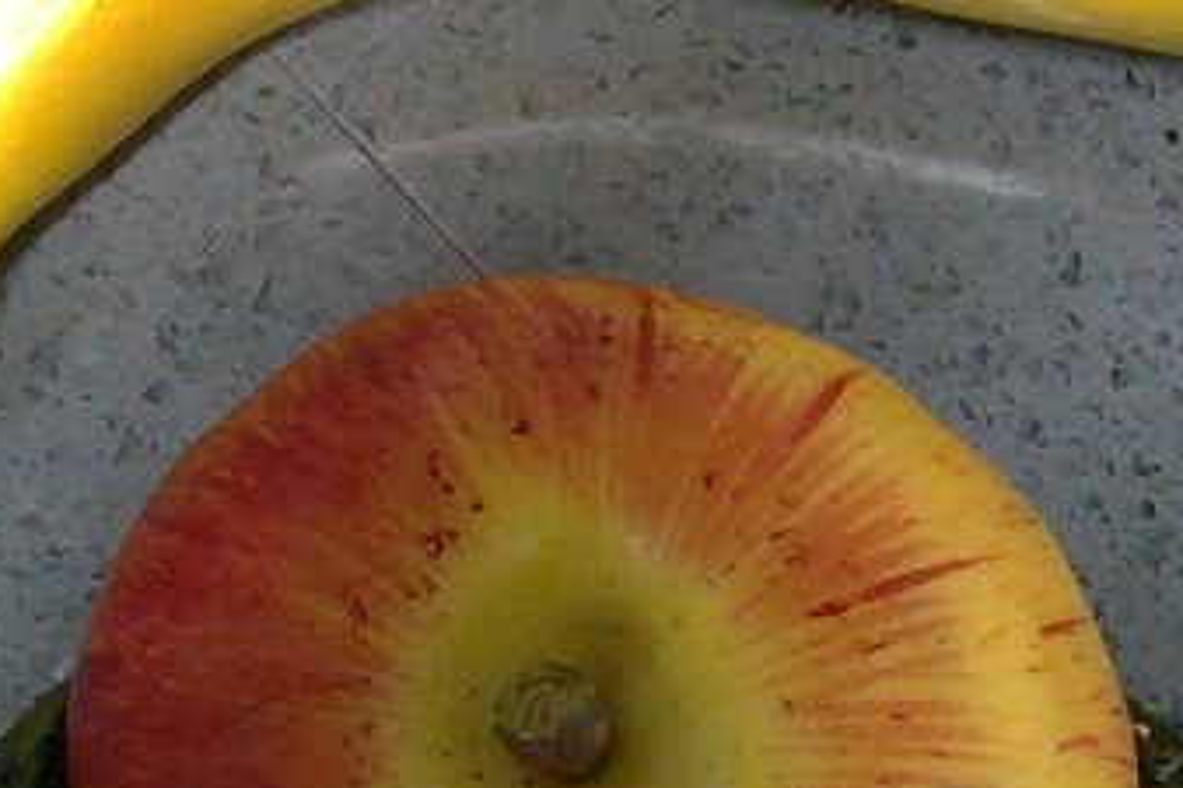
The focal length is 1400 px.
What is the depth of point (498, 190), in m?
0.159
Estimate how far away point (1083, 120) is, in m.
0.155
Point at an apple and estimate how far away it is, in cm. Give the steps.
Pixel: (603, 740)
Edges: (71, 756), (1132, 756)
Apparent size = 1132 − 71 = 1061 px
Actual size ≈ 5.9 cm
Depth = focal length × actual size / apparent size = 1400 × 5.9 / 1061 = 7.8 cm
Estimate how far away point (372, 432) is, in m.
0.083
